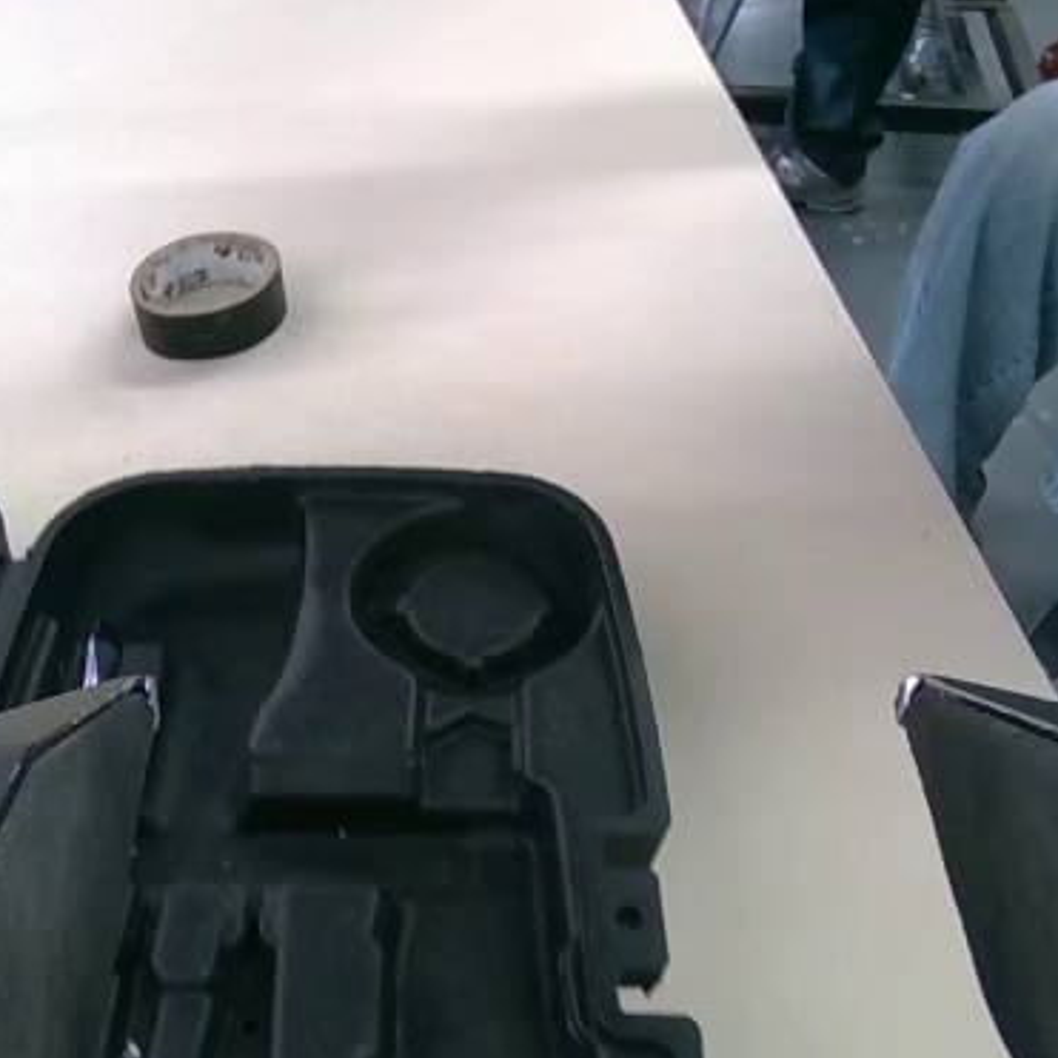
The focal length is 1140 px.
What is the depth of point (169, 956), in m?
0.20
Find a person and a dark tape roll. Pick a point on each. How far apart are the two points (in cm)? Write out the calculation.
Person: at (1016, 252), depth ≈ 86.7 cm
Dark tape roll: at (206, 292), depth ≈ 36.8 cm
Offset across the image ≈ 55.7 cm
Depth offset = 86.7 - 36.8 = 49.9 cm
Straight-line distance = sqrt(offset across the image^2 + depth offset^2) = sqrt(55.7^2 + 49.9^2) = 74.8 cm
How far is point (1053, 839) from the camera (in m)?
0.08
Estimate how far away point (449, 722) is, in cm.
23.7
